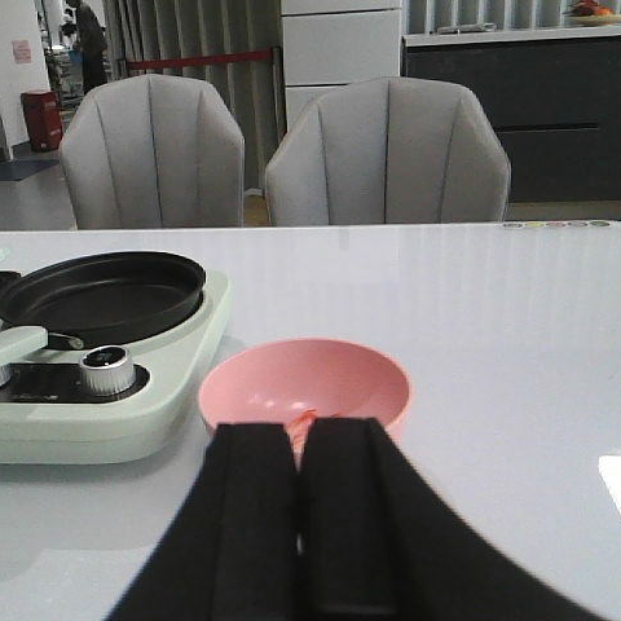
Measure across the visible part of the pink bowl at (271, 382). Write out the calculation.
True span ≈ 13.0 cm
Edges: (202, 384), (412, 390)
Span in pixels = √((412 - 202)² + (390 - 384)²) = 210 px
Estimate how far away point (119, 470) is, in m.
0.423
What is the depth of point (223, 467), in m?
0.098
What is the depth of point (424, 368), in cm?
52.9
